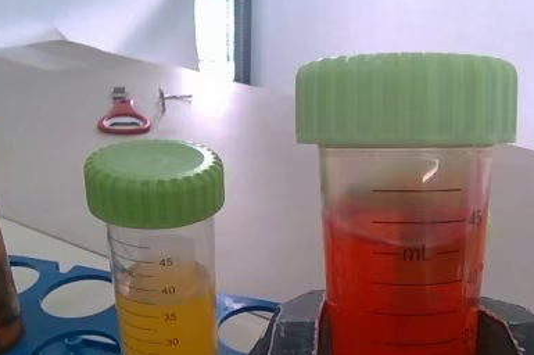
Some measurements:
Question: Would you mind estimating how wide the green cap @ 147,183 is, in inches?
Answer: About 1.2 inches, judging by the image.

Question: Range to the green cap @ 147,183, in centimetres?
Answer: That's 12.3 centimetres.

